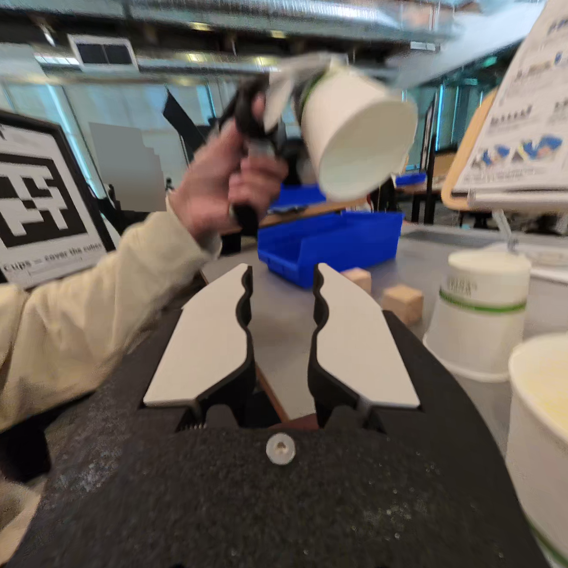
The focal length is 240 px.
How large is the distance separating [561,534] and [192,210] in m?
0.341

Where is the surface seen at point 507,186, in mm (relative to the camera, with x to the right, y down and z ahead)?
(378, -164, 402)

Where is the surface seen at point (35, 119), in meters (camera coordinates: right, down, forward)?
(-0.471, -0.312, 0.453)

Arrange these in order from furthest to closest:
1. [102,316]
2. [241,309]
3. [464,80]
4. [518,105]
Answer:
[464,80] → [518,105] → [102,316] → [241,309]

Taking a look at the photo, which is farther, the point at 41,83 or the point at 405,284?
the point at 41,83

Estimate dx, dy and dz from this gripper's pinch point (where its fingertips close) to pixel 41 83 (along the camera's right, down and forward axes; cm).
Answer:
(-357.8, -294.4, 337.4)

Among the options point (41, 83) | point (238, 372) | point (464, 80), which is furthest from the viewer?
point (464, 80)

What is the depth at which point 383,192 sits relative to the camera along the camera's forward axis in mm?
1593

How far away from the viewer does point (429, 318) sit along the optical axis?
1.128ft

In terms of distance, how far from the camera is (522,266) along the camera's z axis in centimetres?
21.2

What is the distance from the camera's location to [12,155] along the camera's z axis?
41.1 centimetres

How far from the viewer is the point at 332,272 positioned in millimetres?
116

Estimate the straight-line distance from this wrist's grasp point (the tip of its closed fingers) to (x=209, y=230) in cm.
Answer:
17.2

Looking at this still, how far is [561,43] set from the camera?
391 mm

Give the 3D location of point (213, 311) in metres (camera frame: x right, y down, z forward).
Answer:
(-0.027, 0.010, 0.092)

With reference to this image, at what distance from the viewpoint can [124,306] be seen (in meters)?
0.290

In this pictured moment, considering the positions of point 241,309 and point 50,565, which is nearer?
point 50,565

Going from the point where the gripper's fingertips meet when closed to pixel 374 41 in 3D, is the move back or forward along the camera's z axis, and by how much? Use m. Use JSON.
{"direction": "forward", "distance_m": 3.601}

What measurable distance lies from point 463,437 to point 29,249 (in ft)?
2.007

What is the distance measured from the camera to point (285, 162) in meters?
0.267

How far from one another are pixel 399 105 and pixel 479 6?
609.1cm

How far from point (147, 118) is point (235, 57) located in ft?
5.907

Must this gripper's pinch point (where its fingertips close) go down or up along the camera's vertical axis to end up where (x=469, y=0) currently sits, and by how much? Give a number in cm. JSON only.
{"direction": "up", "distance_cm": 385.9}

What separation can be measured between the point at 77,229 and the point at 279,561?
65.7 centimetres

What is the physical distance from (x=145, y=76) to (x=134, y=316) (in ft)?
16.308

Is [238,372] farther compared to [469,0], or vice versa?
[469,0]

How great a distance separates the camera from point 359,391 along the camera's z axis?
0.210 feet
